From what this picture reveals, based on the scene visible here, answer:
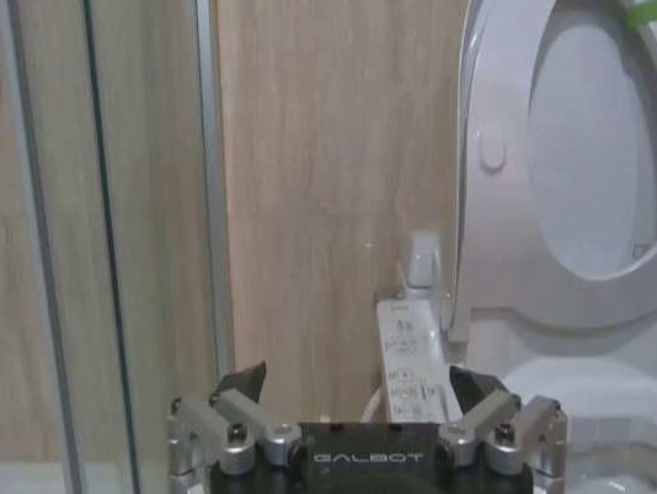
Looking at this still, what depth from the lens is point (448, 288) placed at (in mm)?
539

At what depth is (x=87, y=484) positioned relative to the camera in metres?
0.471

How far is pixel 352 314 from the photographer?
2.839 feet

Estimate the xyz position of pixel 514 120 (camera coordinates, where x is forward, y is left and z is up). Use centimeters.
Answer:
(50.8, -24.2, 12.4)

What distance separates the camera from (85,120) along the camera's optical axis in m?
0.425

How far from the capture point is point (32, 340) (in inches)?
35.87

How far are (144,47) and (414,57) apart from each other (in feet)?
1.632

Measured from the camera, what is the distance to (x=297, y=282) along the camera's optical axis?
85.6cm

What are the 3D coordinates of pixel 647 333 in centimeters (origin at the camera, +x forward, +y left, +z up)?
(49.3, -41.1, -8.3)

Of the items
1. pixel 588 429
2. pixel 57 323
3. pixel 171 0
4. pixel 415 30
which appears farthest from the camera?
pixel 415 30

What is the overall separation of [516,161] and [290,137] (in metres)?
0.466

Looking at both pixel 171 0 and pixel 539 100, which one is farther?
pixel 171 0

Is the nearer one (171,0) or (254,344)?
(171,0)

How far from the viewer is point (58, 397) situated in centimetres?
42.4

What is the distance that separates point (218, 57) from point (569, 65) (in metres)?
0.630

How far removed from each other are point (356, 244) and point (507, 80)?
0.408 m

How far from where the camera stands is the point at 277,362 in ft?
2.859
